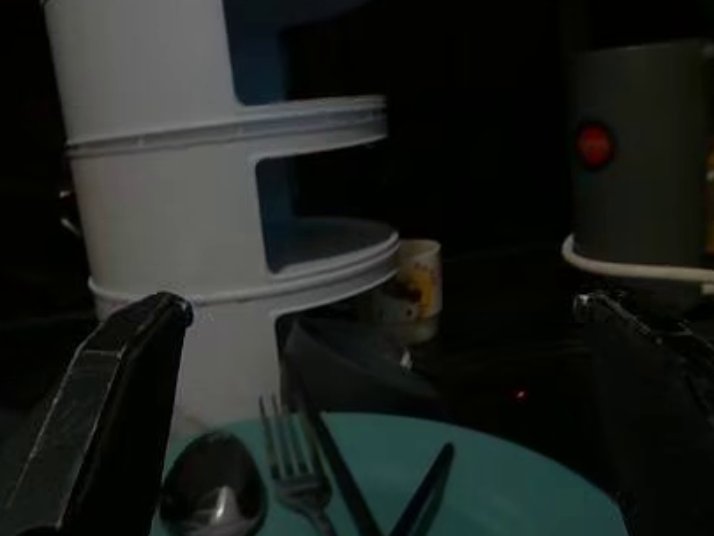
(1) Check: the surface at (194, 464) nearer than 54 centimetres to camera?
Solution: yes
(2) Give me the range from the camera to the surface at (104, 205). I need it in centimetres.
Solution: 46.0
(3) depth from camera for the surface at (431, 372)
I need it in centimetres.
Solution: 56.1
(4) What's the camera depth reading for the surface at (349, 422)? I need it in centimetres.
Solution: 33.5
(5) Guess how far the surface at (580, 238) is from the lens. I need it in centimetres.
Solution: 67.1
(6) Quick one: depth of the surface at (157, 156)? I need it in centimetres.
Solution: 43.6
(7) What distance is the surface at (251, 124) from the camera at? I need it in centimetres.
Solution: 43.9
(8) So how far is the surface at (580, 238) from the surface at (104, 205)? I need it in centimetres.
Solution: 42.7
